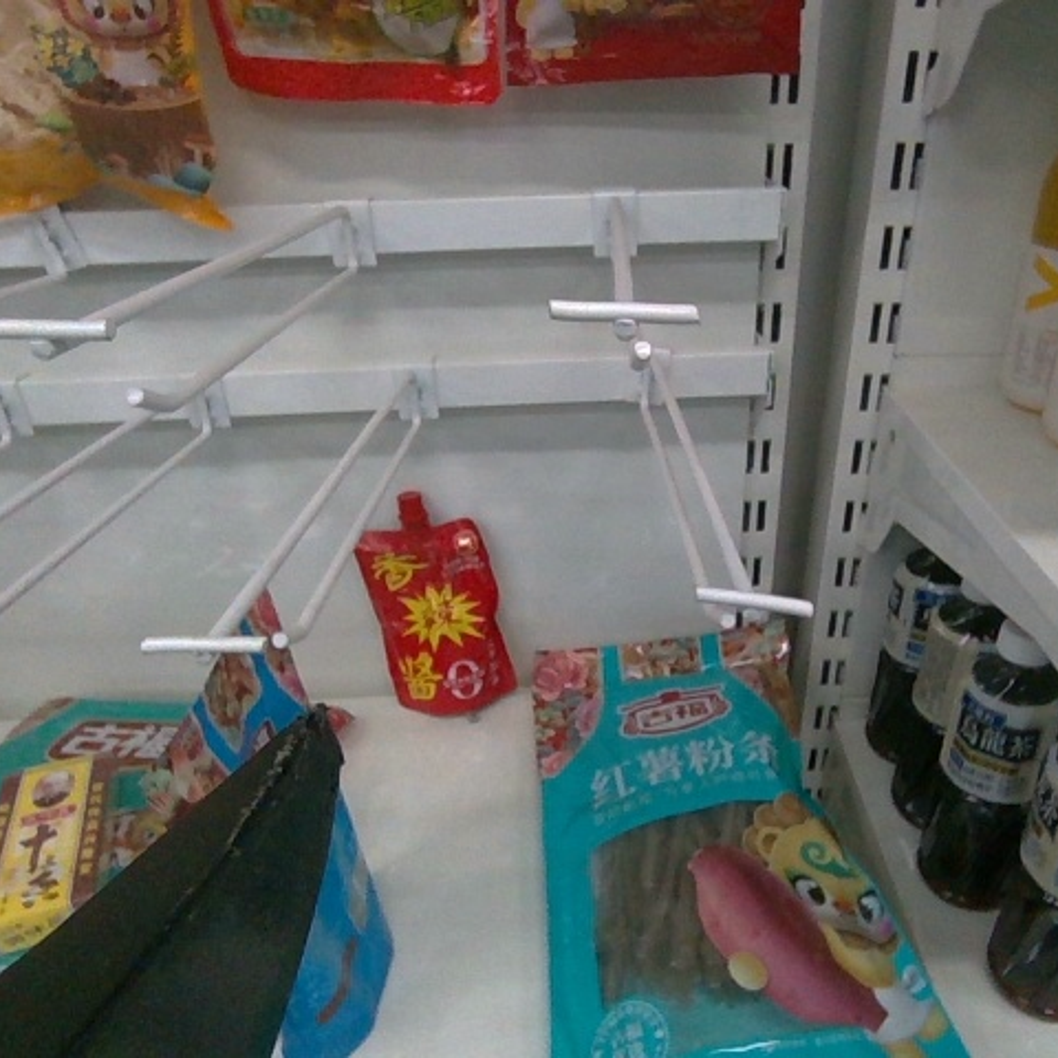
To set a cup at the far right of the pair in the image, next to which object should it go, the teal noodle packet at (717, 926) or the red pouch?
The teal noodle packet
Scanning the image from right to left, is the red pouch passed before the teal noodle packet at (717, 926)?
No
